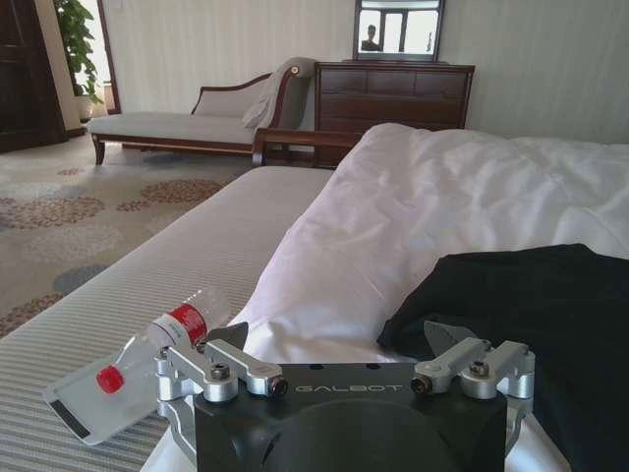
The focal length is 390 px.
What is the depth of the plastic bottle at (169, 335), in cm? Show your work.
Real size ≈ 21.4 cm
Edges: (99, 385), (224, 297)
Size in pixels = √((224 - 99)² + (385 - 297)²) = 153 px
Distance from the camera = focal length × real size / size in pixels = 390 × 21.4 / 153 = 54.5 cm
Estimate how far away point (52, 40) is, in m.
4.023
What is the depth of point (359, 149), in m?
1.069
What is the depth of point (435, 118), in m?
2.901
